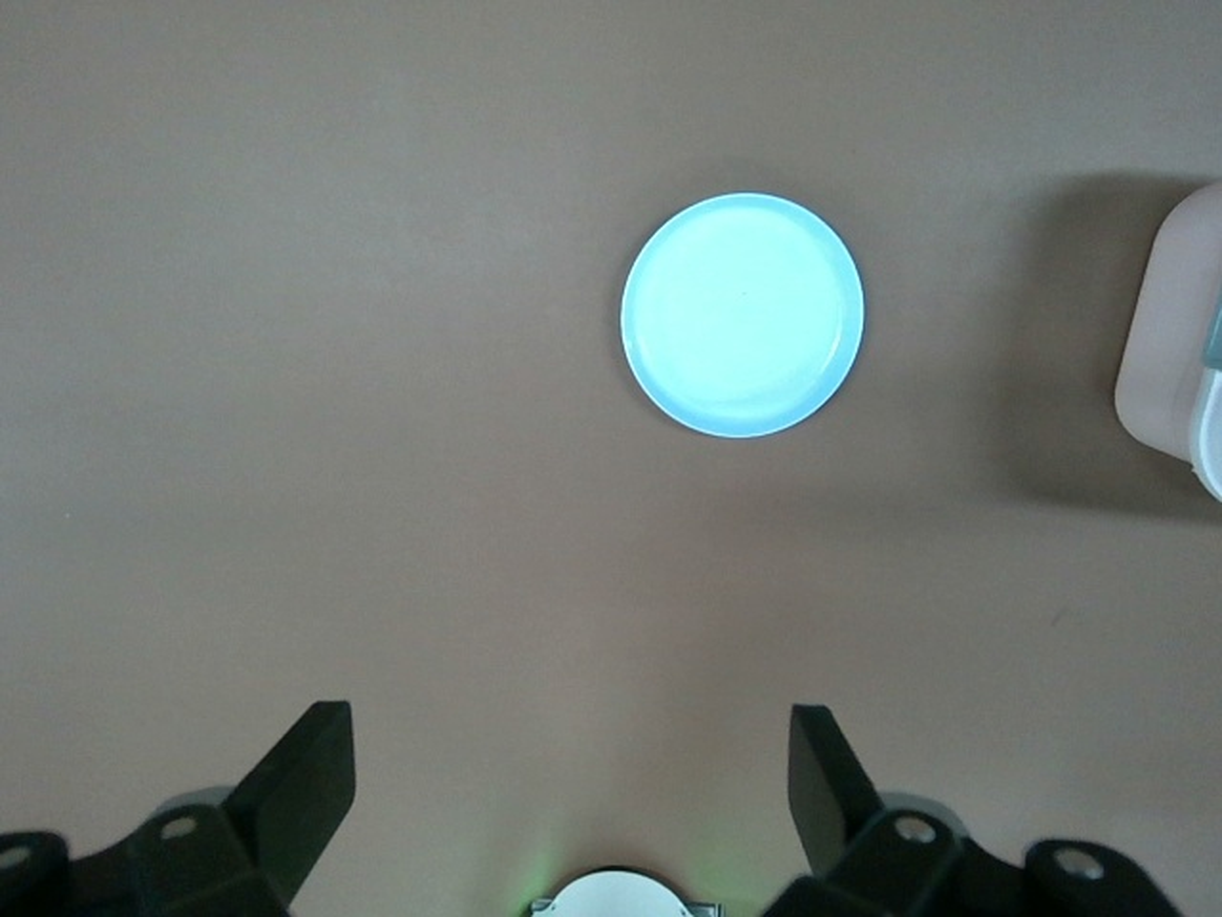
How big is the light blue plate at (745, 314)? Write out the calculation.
Physical span ≈ 18.4 cm
Edge pixels: (741, 193), (741, 436)
Span in pixels = 436 - 193 = 243 px
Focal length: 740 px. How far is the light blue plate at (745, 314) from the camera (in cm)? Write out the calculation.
Depth = focal length * physical span / span in pixels = 740 * 18.4 / 243 = 56.0 cm
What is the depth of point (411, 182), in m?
0.578
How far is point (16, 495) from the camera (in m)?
0.661
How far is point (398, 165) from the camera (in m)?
0.575
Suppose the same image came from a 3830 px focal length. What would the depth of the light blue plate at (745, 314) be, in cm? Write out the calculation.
Depth = focal length * physical span / span in pixels = 3830 * 18.4 / 243 = 290.0 cm
